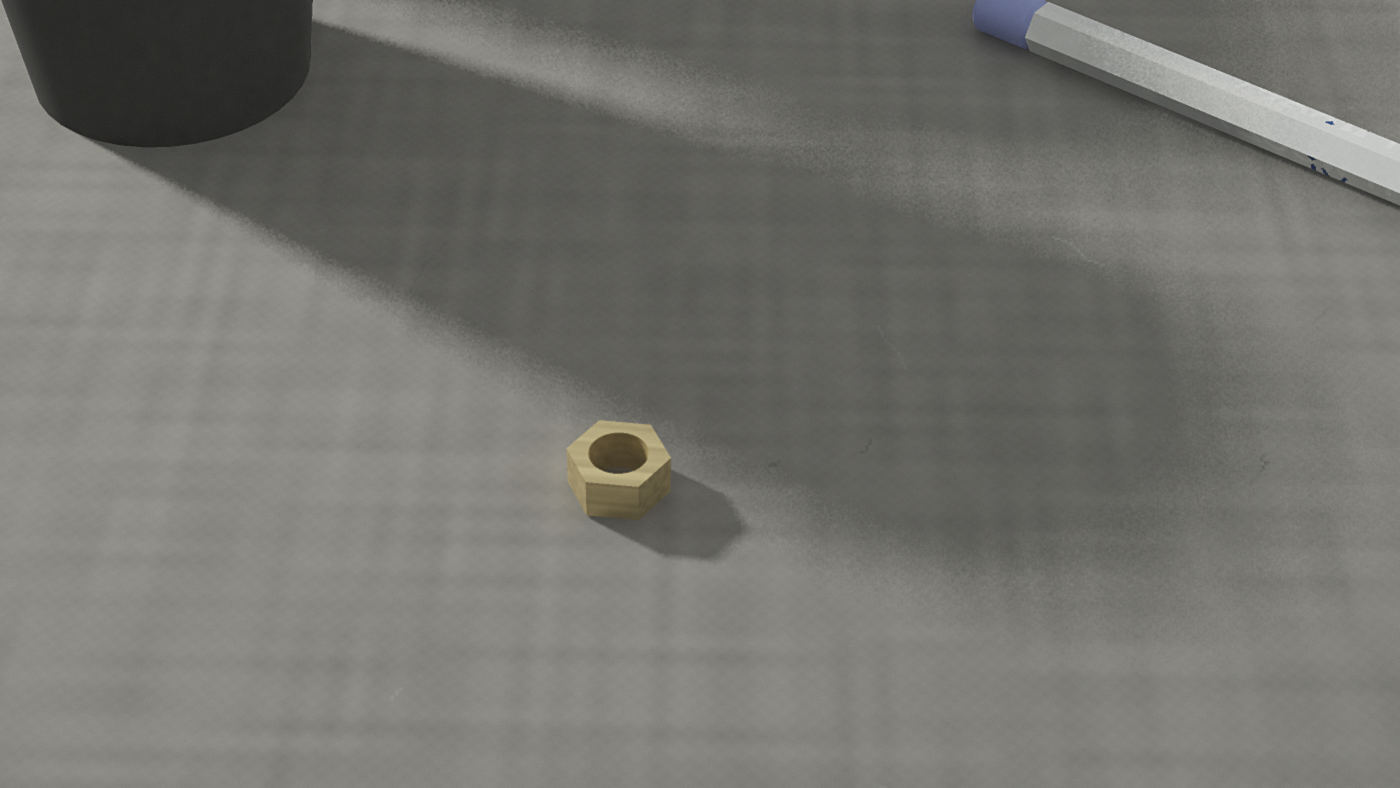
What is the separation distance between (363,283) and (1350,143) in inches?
6.36

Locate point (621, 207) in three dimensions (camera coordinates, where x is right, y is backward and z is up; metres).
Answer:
(-0.013, -0.391, 0.030)

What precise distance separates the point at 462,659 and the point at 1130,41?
6.77 inches

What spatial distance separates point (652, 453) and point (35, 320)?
102 millimetres

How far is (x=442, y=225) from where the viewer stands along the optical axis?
0.39 metres

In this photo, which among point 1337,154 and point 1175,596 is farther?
point 1337,154

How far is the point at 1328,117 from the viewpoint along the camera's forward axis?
397 millimetres

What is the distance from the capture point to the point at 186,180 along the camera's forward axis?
39.5 cm

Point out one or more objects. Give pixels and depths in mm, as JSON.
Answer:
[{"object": "nut", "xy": [614, 453], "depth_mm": 343}]

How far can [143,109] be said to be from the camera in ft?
1.30

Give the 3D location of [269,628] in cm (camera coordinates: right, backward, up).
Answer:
(-5.8, -32.1, -3.1)

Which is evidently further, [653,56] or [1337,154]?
[653,56]

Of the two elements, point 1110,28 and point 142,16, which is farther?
point 1110,28

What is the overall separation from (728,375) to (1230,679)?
89mm

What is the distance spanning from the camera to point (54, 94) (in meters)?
0.40

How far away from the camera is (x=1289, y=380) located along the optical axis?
36.1cm

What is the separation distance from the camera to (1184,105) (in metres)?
0.41

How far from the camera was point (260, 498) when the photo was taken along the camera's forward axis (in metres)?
0.34
